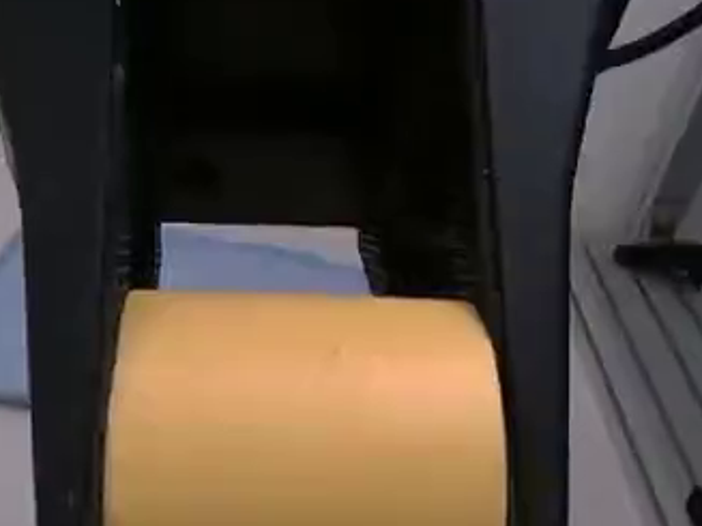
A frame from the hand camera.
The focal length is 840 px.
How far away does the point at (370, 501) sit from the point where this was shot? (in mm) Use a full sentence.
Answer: The z-distance from the camera to the point at (370, 501) is 62 millimetres.
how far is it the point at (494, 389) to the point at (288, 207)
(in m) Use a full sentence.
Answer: The distance separating the point at (494, 389) and the point at (288, 207) is roughly 0.074 metres.
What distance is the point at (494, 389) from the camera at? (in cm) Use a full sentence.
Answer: From the viewpoint of this photo, the point at (494, 389) is 6.8 centimetres away.
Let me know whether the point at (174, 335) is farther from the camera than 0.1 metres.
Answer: No.
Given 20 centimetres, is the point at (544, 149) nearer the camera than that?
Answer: Yes.
